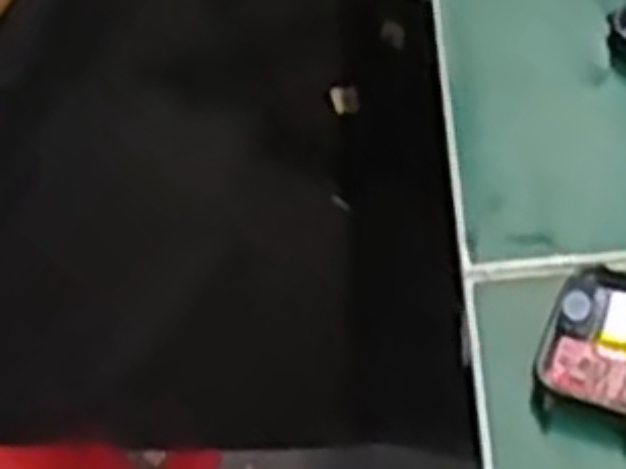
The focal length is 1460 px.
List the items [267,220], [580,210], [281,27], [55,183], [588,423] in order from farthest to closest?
[281,27] > [267,220] > [55,183] > [580,210] > [588,423]

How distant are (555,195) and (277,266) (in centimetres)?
32.1

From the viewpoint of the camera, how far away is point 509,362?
0.401 metres

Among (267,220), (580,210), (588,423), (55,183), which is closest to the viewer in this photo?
(588,423)

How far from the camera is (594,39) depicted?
46.0 centimetres

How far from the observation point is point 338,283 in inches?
30.38

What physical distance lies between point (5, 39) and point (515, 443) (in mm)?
349

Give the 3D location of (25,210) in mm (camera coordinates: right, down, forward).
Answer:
(-125, -11, 640)

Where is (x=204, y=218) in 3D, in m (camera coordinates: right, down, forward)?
(-0.051, -0.008, 0.689)

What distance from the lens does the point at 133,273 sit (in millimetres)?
691

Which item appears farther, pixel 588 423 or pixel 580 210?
pixel 580 210

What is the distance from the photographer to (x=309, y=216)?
740 millimetres

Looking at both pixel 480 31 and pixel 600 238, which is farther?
pixel 480 31

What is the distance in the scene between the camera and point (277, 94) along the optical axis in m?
0.816

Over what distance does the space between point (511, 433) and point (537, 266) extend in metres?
0.052

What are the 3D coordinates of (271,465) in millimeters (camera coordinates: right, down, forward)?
(-33, 184, 1172)

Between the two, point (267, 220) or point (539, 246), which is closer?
point (539, 246)

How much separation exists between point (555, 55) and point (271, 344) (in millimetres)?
342

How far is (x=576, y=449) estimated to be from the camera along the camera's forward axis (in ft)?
1.262

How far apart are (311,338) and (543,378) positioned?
0.393m

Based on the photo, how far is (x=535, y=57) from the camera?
460mm

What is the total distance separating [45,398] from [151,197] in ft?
0.416

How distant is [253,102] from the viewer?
0.806m
